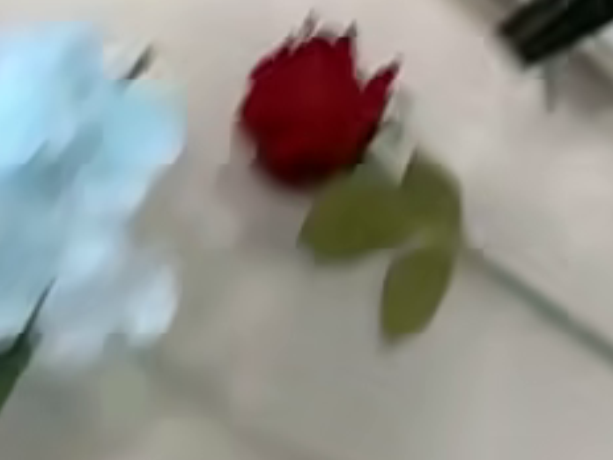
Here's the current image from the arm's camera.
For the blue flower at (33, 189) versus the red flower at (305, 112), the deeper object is the red flower.
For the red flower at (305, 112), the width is 2.5 inches.
